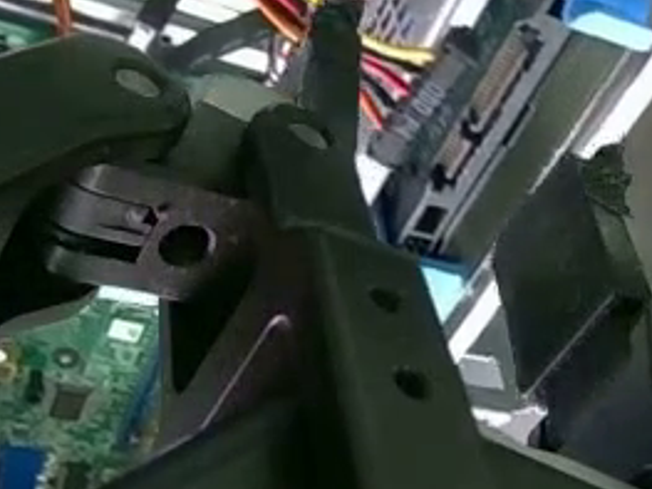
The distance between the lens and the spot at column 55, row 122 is 9 cm.
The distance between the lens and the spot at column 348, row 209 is 10 cm.
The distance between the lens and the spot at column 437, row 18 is 19 cm.
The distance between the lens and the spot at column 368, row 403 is 8 cm.
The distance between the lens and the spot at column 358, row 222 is 10 cm.
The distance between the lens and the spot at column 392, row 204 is 21 cm.
